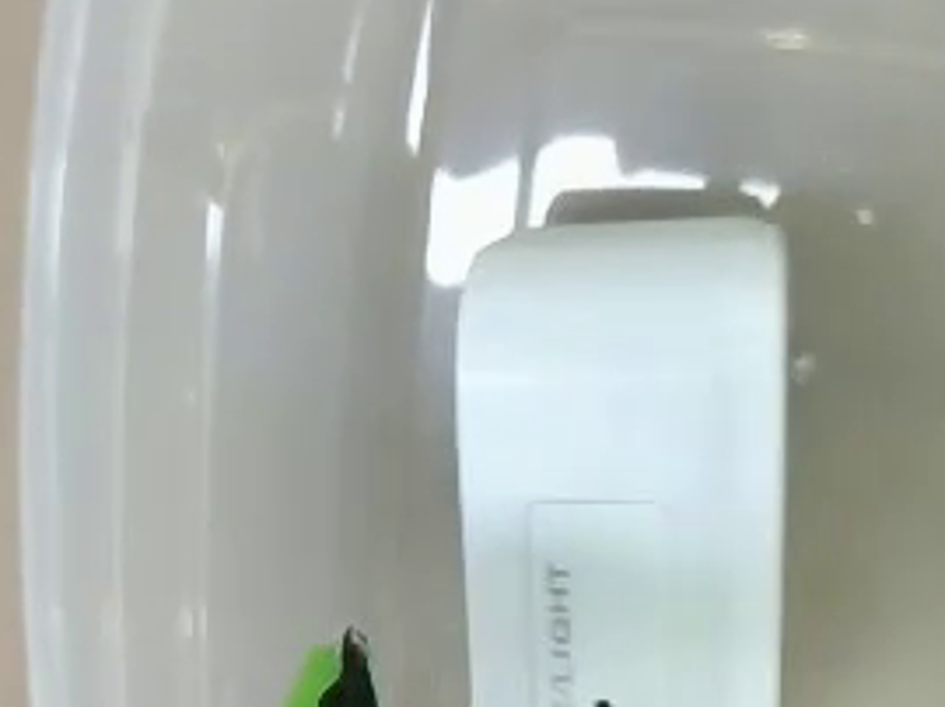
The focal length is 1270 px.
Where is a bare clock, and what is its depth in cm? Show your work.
Pixel: (624, 600)
Edge pixels: (467, 617), (778, 617)
Span in the image = 778 - 467 = 311 px
Real span ≈ 4.6 cm
Depth = focal length · real span / span in the image = 1270 · 4.6 / 311 = 18.8 cm
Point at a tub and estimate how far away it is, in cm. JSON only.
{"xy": [148, 5], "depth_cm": 15.0}
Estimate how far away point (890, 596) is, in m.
0.256
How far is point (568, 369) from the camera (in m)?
0.180
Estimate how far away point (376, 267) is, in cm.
24.4
